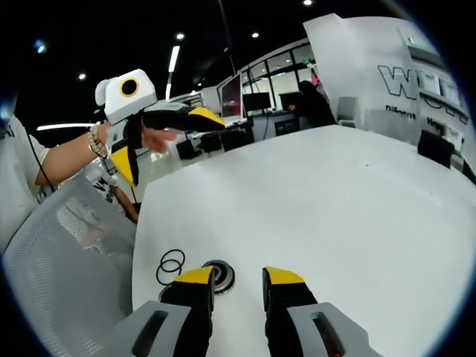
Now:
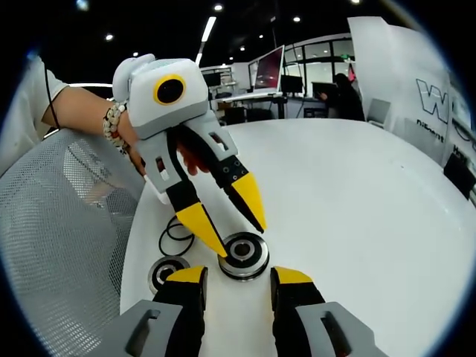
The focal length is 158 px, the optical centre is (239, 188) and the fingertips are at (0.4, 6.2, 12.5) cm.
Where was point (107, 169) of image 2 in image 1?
[97, 215]
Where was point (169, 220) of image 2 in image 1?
[161, 257]
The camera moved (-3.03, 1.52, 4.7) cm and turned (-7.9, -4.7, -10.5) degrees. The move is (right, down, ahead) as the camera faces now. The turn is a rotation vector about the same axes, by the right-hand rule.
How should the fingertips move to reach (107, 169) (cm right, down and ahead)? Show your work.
Same point in image 1: (97, 215)
Lens distortion: too large to triangulate
Depth by eye ≈ 20.5 cm
Right of the camera ≈ -23.5 cm
Down from the camera ≈ -3.4 cm
Offset = (right, down, depth) - fingertips = (-23.5, -3.4, 20.5) - (0.4, 6.2, 12.5) = (-23.9, -9.6, 8.0) cm
Is that point where the fingertips would close? no
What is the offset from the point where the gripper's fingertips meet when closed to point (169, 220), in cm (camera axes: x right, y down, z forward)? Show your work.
Same point in image 1: (161, 257)
Lens distortion: too large to triangulate
Depth by eye ≈ 17.5 cm
Right of the camera ≈ -8.5 cm
Down from the camera ≈ 3.8 cm
Offset = (right, down, depth) - fingertips = (-8.5, 3.8, 17.5) - (0.4, 6.2, 12.5) = (-8.9, -2.4, 5.0) cm
Is that point where the fingertips would close? no
